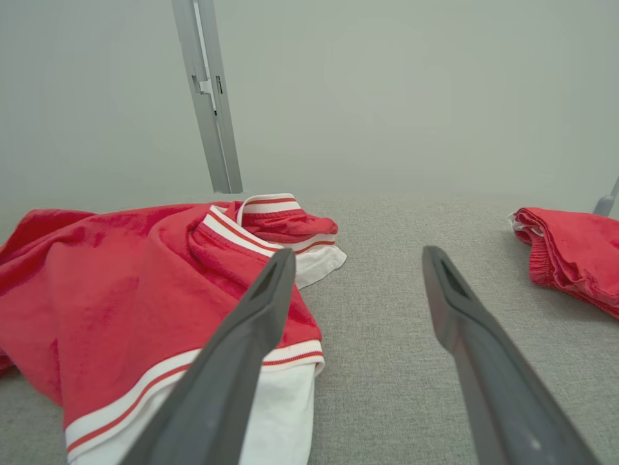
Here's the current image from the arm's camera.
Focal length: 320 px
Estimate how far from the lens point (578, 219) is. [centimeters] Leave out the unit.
28.4
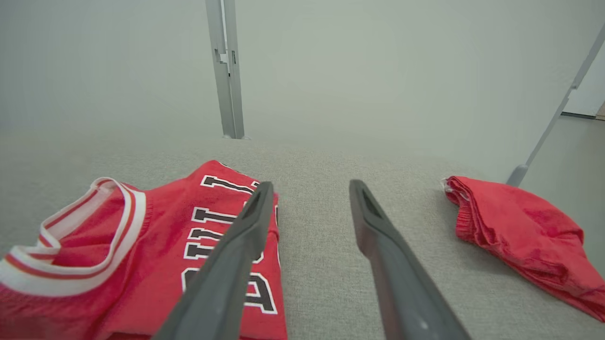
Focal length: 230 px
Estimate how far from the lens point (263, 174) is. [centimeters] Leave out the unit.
35.0
